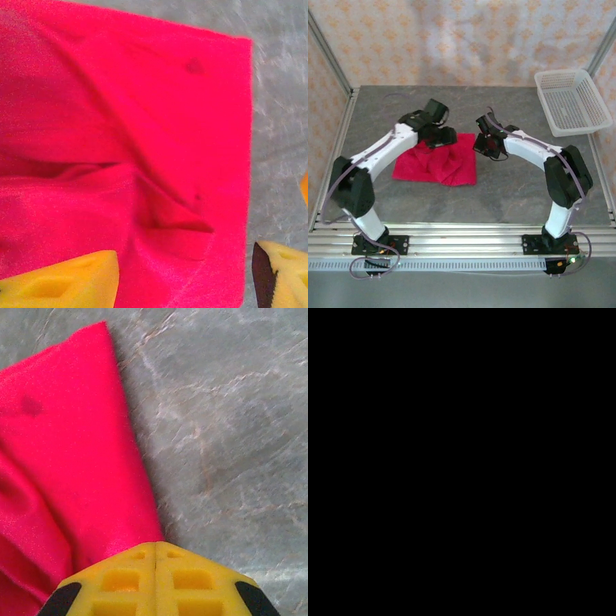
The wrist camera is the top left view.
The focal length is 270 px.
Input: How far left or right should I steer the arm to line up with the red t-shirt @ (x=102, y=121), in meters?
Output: 0.061 meters to the left
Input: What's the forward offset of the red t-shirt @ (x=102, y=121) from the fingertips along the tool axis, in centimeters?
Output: About 11.9 centimeters
